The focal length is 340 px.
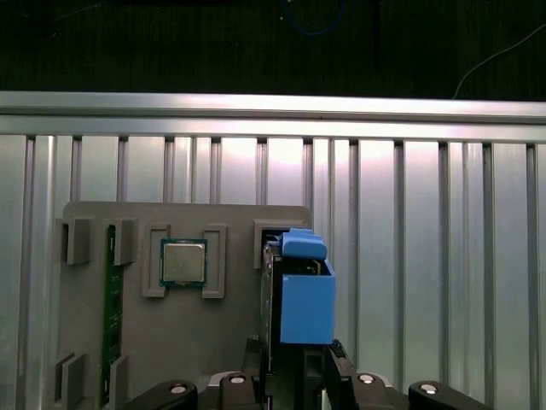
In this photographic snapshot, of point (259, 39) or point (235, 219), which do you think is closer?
point (235, 219)

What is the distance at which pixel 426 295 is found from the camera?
288 millimetres

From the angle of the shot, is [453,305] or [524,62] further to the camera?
[524,62]

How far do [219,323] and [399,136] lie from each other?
22.0 centimetres

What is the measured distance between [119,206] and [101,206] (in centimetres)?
1.4

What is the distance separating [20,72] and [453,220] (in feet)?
4.409

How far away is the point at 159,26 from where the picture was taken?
1.106 meters

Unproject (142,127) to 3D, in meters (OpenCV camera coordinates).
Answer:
(-0.111, -0.069, 0.286)

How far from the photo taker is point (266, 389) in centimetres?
13.0

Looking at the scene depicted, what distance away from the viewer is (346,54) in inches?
44.35

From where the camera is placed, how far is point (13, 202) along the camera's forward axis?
280 mm

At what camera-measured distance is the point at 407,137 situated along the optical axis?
29.2cm

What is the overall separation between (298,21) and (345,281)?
108.6 cm

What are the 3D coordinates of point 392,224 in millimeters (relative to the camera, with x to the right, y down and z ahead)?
(103, 13, 290)

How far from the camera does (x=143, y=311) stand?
0.895 ft

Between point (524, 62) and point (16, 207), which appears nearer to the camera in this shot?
point (16, 207)

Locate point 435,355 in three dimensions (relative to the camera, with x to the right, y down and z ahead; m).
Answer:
(0.139, 0.126, 0.287)

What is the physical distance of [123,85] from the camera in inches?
43.08

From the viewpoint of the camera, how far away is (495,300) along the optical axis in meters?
0.289

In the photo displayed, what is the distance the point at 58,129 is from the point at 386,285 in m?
0.310

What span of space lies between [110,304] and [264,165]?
16.4cm
